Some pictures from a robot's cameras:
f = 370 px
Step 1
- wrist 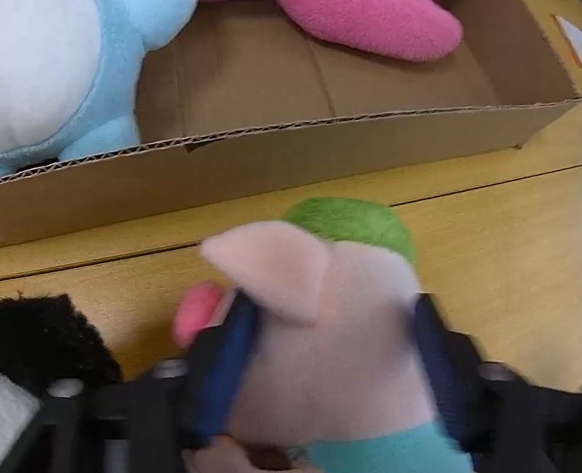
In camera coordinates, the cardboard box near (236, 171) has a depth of 6.3 inches.
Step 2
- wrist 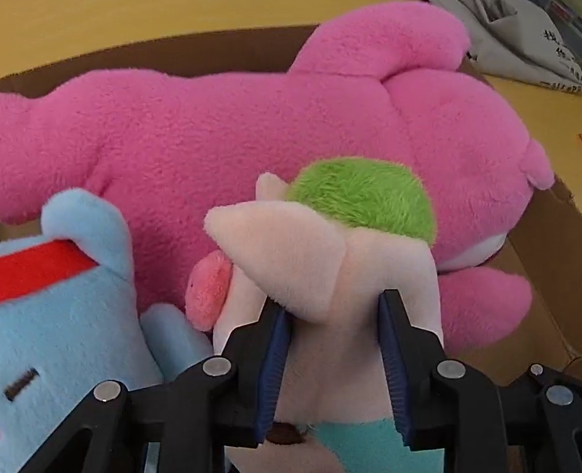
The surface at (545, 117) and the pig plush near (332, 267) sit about 19.1 inches from each other.
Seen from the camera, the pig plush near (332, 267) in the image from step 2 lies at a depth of 4.2 inches.
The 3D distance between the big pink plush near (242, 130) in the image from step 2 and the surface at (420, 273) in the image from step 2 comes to 4.1 inches.
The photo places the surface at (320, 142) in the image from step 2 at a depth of 6.8 inches.
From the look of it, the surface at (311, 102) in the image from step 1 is 8.8 inches from the camera.
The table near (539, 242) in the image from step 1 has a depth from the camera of 9.7 inches.
